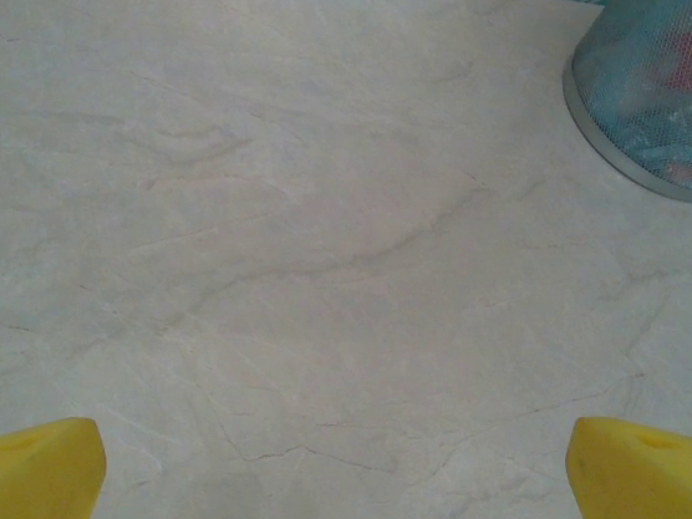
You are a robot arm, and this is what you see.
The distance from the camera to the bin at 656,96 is 38.9 centimeters.
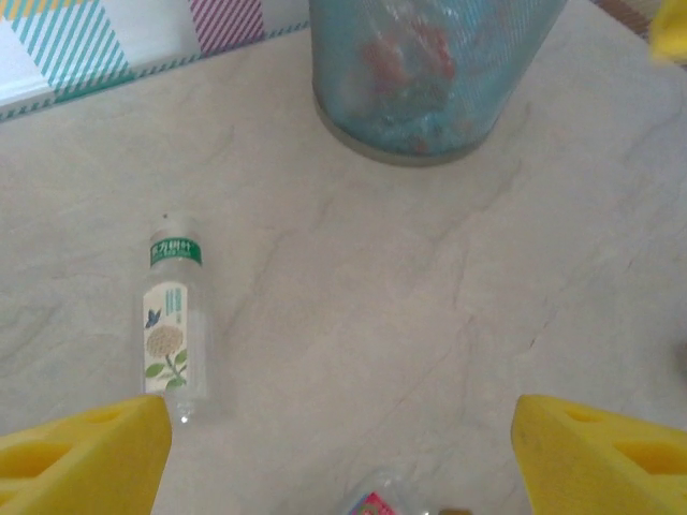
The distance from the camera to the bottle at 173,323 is 28.8 centimeters.
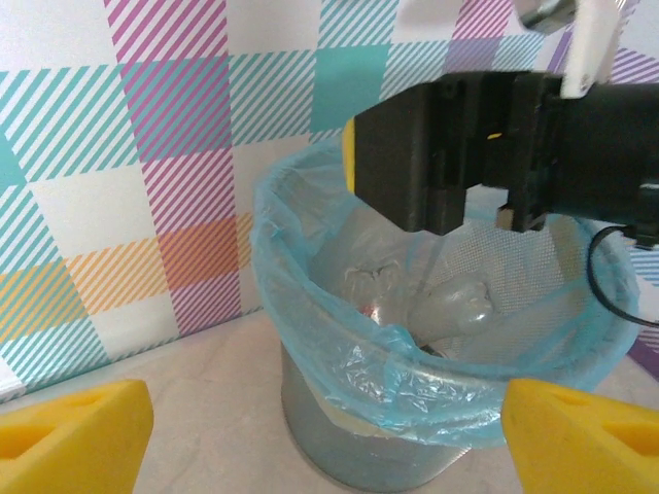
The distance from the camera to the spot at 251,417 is 46.0 centimeters.
